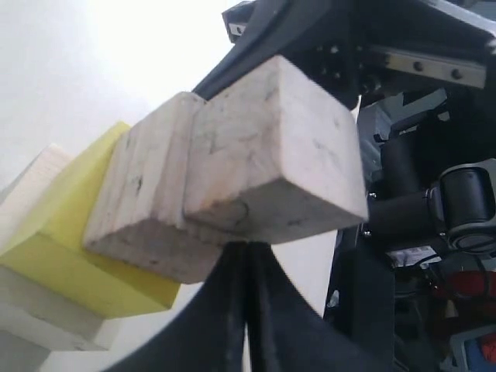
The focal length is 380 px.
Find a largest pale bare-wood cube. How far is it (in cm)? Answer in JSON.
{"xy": [274, 168], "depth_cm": 8.8}
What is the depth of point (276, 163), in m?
0.088
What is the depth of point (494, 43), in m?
0.146
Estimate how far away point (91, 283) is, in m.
0.157
